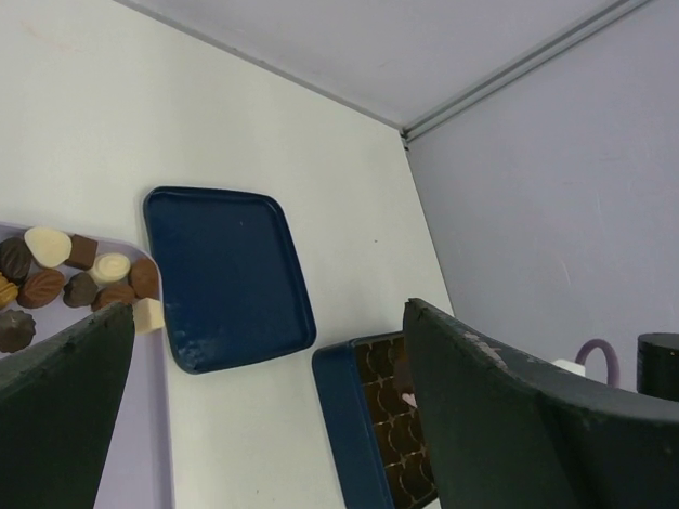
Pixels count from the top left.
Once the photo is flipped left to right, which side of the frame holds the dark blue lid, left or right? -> right
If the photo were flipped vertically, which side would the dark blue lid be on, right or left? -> left
